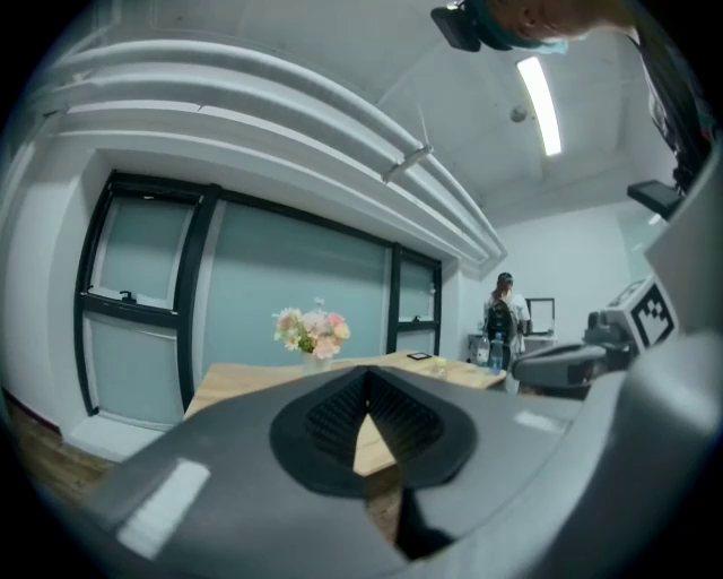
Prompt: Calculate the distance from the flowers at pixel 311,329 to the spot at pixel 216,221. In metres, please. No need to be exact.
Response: approx. 1.2 meters

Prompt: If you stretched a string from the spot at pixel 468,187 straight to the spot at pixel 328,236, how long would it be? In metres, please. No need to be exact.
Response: approx. 2.8 meters

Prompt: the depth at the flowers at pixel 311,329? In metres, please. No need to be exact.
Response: approx. 0.4 meters

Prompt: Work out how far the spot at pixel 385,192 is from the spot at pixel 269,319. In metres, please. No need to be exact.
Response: approx. 1.3 meters

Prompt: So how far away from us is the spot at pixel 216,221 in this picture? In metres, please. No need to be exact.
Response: approx. 0.9 meters

